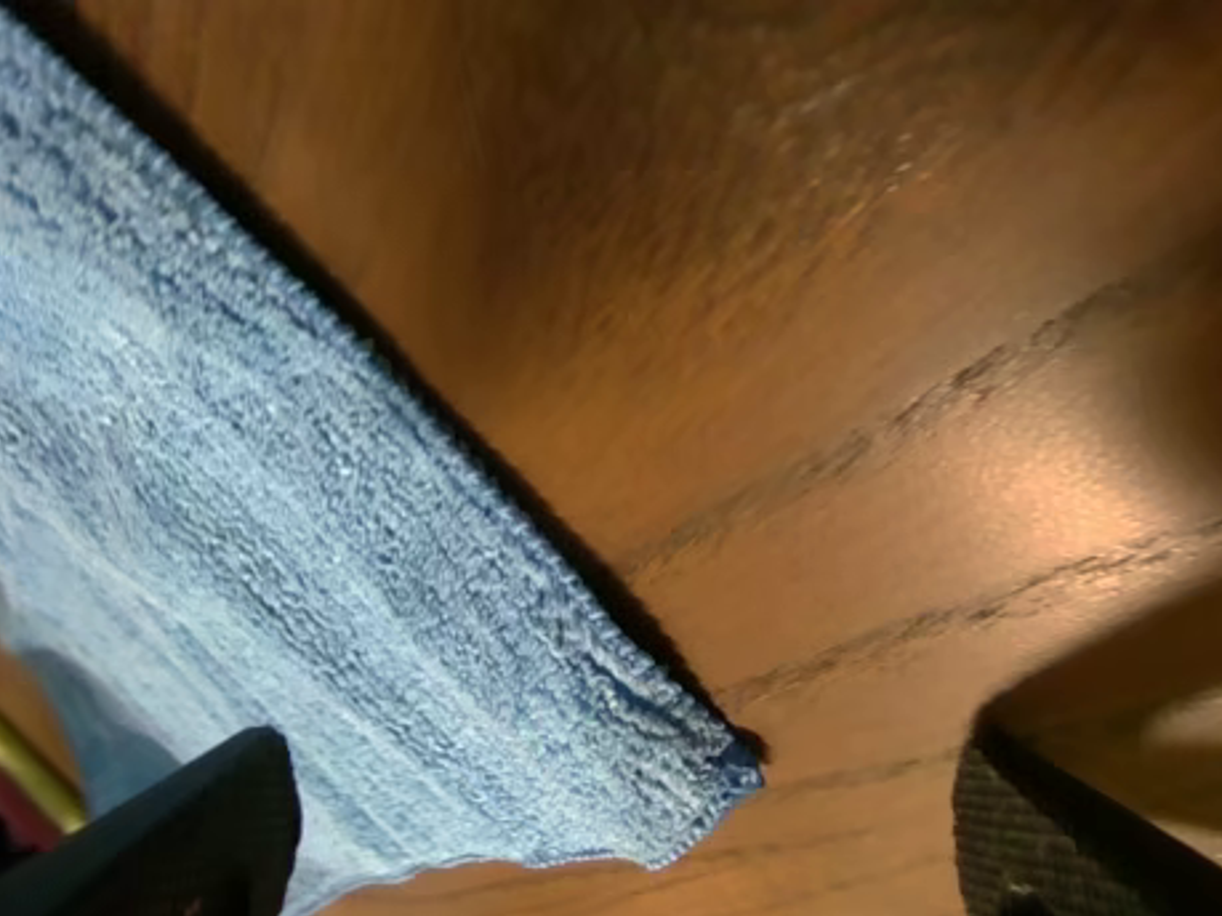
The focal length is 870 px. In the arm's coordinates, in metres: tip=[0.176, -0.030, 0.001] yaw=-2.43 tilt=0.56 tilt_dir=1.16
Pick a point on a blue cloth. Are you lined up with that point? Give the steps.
Blue cloth: at (222, 533)
Going straight down, the gripper lands at: (702, 663)
Offset right in the picture ≈ -0.100 m
Offset up in the picture ≈ -0.024 m (measured parallel to the ground, though from here the point appears above the landing spot)
Picture right, in the arm's axes = (cos(yaw), sin(yaw)) = (cos(-2.43), sin(-2.43)) = (-0.757, -0.653)
Picture up, in the arm's axes = (-sin(yaw), cos(yaw)) = (0.653, -0.757)
Move = offset right * picture right + offset up * picture up = -0.100 * (-0.757, -0.653) + (-0.024) * (0.653, -0.757) = (0.060, 0.083) m
New position = tip + move = (0.176, -0.030) + (0.060, 0.083) = (0.236, 0.053) m
Distance to move = sqrt(0.060^2 + 0.083^2) = 0.102 m
Lined up (within 0.02 m)? 0.102 >= 0.02, so no
